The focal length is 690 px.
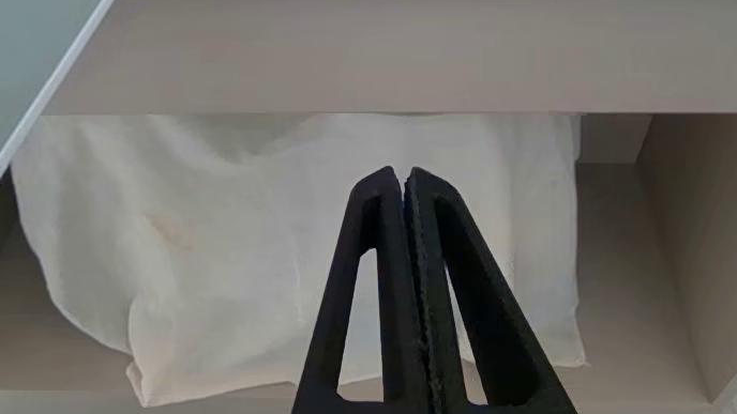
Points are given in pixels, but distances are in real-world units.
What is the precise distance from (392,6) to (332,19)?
0.032 meters

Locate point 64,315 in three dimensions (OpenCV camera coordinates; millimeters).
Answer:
(-321, 114, 717)

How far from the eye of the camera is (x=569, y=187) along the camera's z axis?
2.148 feet

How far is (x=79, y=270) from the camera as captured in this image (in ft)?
2.238

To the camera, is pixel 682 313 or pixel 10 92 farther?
pixel 682 313

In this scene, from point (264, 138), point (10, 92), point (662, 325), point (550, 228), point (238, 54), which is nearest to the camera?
point (10, 92)

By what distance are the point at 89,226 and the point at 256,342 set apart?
0.200 meters

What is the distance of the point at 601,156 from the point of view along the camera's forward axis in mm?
927

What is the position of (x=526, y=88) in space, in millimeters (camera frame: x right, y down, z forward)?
(91, -68, 404)

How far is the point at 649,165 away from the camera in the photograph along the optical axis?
2.879 feet

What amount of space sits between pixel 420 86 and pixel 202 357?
0.429m

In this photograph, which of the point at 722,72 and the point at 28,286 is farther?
the point at 28,286

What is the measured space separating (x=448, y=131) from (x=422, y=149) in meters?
0.027

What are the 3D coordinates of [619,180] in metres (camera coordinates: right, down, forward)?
(0.321, -0.034, 0.898)

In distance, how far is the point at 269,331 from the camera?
69.5 cm

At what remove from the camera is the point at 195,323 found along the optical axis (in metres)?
0.702

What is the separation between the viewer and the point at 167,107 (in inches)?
16.49

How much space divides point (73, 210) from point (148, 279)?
0.338 feet

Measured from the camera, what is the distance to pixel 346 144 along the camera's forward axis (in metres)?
0.571

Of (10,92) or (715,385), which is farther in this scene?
(715,385)

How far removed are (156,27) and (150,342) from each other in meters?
0.431

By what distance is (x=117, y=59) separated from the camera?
0.389m

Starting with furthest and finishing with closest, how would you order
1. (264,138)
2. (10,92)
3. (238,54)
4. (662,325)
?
1. (662,325)
2. (264,138)
3. (238,54)
4. (10,92)
